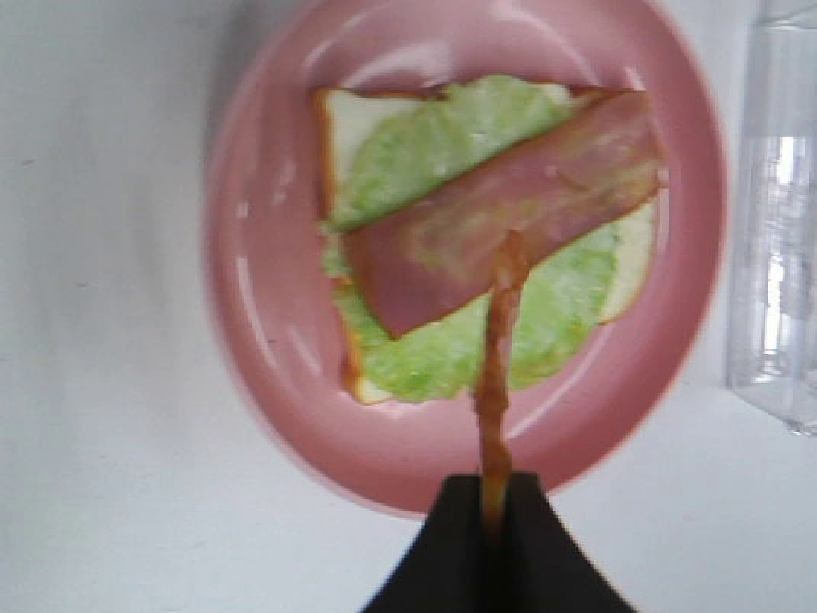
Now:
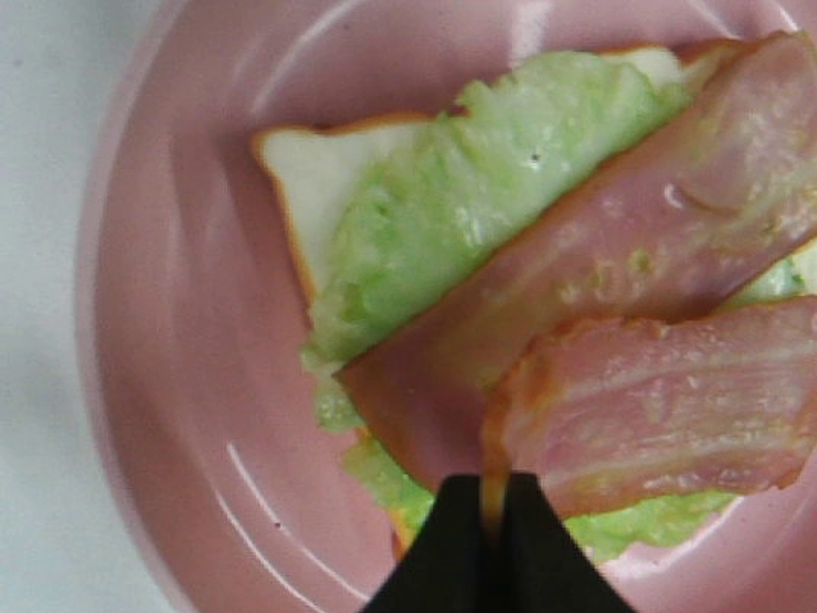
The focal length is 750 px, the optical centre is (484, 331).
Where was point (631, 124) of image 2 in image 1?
[535, 125]
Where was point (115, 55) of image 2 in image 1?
[234, 23]
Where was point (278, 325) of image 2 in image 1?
[303, 208]
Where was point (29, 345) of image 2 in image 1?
[147, 190]
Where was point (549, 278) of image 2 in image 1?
[475, 205]
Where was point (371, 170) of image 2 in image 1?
[383, 122]
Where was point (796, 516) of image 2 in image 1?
[603, 399]
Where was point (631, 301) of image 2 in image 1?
[519, 229]
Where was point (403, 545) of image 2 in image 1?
[359, 359]
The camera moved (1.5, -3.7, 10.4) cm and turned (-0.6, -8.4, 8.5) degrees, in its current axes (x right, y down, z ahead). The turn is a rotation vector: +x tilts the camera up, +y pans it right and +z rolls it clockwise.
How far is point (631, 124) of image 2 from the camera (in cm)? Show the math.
Match in image 1: (535, 125)
Lens distortion: small
Corrected for the turn = (535, 125) rotated by (0.6, 8.4, -8.5) degrees = (615, 99)
Shift in y = 99 - 124 = -25 px
Pixels from centre = 99 - 331 = -232 px
Depth = (focal length * move down - pixels from centre * move ahead) / shift = (750 * (-3.7) - (-232) * 10.4) / (-25) = (-2775 - (-2412.8)) / (-25) = -362.2 / (-25) = 14.5 cm
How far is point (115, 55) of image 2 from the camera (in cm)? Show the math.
Match in image 1: (234, 23)
Lens distortion: small
Corrected for the turn = (234, 23) rotated by (0.6, 8.4, -8.5) degrees = (309, 58)
Shift in x = 309 - 115 = 194 px
Pixels from centre = 309 - 484 = -175 px
Depth = (focal length * move right - pixels from centre * move ahead) / shift = (750 * 1.5 - (-175) * 10.4) / 194 = (1125 - (-1820)) / 194 = 2945 / 194 = 15.2 cm
